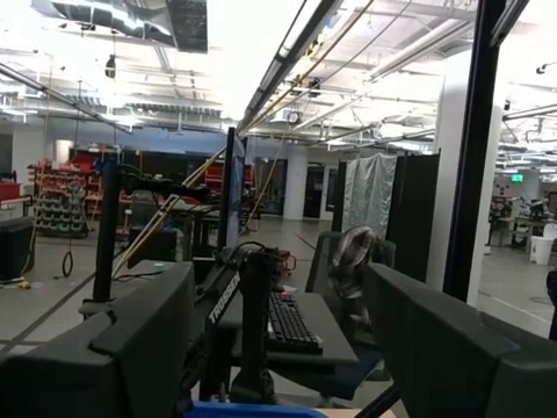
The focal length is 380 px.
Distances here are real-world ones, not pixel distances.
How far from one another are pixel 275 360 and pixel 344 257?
115.5 centimetres

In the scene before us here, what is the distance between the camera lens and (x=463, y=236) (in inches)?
26.73

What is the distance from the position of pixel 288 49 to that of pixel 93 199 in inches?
141.36

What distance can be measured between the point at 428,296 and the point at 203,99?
5.22 metres

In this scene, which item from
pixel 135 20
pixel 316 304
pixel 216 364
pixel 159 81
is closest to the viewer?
pixel 216 364

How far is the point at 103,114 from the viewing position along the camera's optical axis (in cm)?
476.0

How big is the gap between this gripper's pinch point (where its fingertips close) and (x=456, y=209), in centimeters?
65.7

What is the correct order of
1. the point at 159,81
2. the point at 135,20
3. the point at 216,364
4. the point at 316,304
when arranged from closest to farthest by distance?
1. the point at 216,364
2. the point at 316,304
3. the point at 135,20
4. the point at 159,81

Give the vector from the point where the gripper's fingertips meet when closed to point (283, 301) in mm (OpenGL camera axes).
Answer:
(15, -300, -1199)

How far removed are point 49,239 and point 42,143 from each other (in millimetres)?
1288

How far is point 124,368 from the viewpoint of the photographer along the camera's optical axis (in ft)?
0.18

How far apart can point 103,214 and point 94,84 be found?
4358mm

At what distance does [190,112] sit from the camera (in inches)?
197.79

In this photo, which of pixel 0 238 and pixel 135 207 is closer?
pixel 0 238

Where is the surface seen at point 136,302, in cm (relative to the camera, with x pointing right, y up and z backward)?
(-2.9, -1.9, -7.5)

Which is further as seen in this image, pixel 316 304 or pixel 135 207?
pixel 135 207

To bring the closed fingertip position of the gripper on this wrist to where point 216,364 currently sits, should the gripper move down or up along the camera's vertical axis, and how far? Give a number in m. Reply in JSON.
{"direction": "down", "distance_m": 0.389}

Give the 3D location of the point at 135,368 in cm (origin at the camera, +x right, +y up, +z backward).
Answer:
(-2.4, -2.6, -6.0)

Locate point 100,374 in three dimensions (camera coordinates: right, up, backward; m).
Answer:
(-0.024, -0.022, -0.049)

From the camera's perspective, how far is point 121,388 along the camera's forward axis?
2.18 inches

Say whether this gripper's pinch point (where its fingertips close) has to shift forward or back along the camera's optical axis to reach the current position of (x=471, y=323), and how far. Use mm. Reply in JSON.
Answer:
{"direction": "back", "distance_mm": 37}

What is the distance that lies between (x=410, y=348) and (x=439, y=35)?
4029mm

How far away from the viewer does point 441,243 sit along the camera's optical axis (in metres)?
3.64

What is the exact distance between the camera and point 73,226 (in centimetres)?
475.6

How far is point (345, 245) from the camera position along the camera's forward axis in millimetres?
2069

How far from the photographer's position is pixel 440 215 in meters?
3.60
